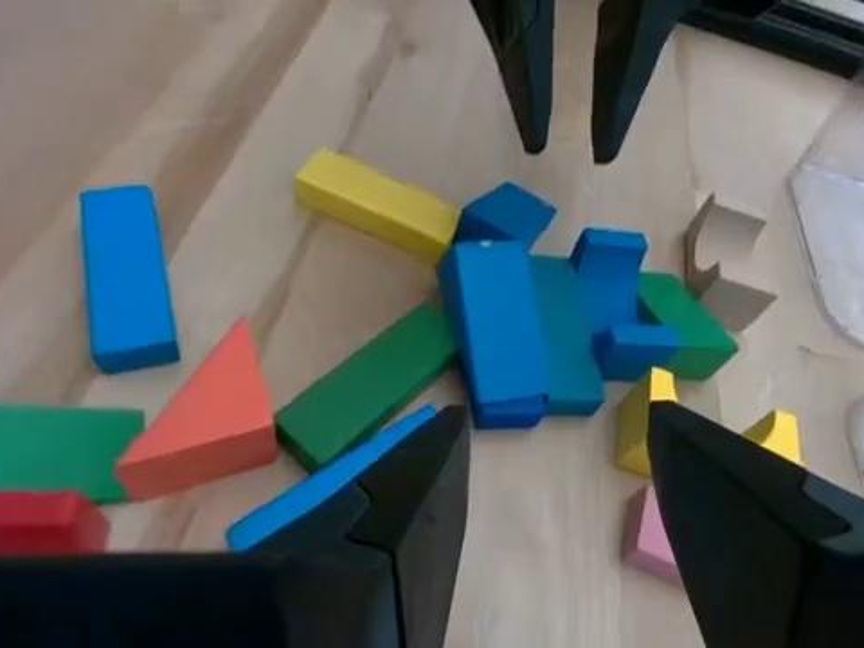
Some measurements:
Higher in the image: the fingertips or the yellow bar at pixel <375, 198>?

The yellow bar at pixel <375, 198>.

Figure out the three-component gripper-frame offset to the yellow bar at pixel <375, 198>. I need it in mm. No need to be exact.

left: 64 / up: 18 / forward: 160

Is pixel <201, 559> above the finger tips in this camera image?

Nope.

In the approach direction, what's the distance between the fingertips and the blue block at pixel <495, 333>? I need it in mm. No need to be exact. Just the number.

106

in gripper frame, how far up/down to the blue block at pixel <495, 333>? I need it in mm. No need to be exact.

down: 23

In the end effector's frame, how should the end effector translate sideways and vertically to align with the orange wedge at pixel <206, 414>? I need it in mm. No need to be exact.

left: 96 / down: 28

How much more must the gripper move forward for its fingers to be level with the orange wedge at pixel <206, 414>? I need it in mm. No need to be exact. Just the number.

54

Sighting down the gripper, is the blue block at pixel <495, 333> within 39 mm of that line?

Yep.

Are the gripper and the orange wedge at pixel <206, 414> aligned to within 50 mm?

Nope.

